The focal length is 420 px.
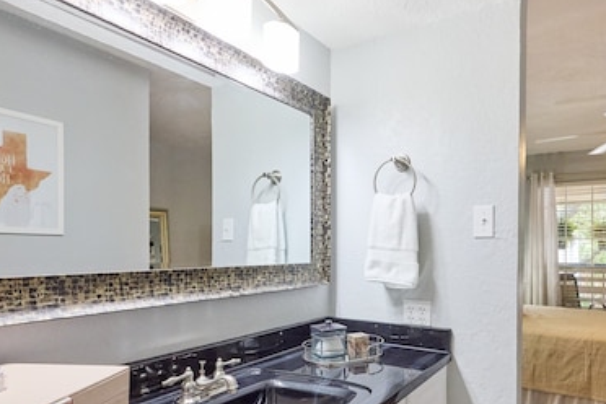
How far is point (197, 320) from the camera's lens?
1.30 metres

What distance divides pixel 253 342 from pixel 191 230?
1.43ft

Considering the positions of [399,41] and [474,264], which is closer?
[474,264]

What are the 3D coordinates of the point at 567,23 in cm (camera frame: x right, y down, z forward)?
(141, -94, 215)

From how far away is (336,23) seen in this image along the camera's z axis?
1744 millimetres

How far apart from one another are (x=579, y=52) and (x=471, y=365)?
83.5 inches

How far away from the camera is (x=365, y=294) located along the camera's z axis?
1.74m

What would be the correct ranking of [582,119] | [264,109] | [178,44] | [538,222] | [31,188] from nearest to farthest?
[31,188]
[178,44]
[264,109]
[582,119]
[538,222]

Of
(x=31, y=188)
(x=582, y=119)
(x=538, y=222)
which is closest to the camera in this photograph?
(x=31, y=188)

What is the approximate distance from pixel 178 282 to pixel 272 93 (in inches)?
30.1

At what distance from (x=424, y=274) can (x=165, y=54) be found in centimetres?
114

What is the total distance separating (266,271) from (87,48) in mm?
846

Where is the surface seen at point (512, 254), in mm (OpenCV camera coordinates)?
(745, 189, 1384)

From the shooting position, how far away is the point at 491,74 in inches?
58.8

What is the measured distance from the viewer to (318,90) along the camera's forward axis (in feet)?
6.13

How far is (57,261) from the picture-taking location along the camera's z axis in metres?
1.03

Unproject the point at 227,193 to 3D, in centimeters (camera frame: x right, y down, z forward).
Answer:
(-24, -2, 148)

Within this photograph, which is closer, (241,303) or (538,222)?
(241,303)

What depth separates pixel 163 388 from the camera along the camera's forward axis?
1.14 metres

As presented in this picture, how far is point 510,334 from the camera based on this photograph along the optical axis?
4.44 feet

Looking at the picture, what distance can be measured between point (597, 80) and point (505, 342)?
2.42 m

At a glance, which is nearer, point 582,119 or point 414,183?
point 414,183

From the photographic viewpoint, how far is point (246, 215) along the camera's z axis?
60.7 inches
